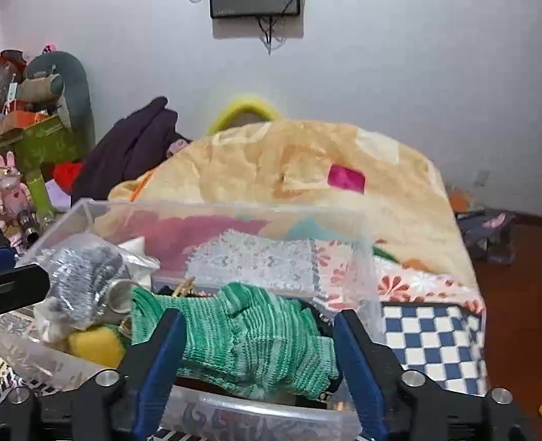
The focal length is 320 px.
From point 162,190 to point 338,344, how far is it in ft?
2.109

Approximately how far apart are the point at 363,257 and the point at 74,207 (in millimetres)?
251

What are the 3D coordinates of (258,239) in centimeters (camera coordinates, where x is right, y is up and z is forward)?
(-1.0, -1.6, 26.3)

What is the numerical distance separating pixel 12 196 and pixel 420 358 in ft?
3.894

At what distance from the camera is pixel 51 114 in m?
1.341

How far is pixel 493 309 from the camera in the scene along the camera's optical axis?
102.2cm

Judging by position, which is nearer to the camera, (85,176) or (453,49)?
(85,176)

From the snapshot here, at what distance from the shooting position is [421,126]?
140.4 cm

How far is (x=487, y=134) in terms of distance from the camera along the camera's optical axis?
1.352 meters

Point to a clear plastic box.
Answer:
(353, 271)

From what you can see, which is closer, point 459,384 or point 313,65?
point 459,384

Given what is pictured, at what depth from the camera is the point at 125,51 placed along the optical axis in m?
1.348

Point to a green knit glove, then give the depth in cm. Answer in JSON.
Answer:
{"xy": [262, 336], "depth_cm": 14.1}

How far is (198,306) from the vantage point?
0.158 meters

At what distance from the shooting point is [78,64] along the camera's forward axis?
1.324 metres

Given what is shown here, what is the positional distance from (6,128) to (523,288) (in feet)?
8.431

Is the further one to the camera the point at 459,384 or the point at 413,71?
the point at 413,71

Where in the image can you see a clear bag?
[82,280]

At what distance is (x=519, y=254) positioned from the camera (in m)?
1.306

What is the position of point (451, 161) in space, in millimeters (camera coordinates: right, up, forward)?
(954, 323, 1467)
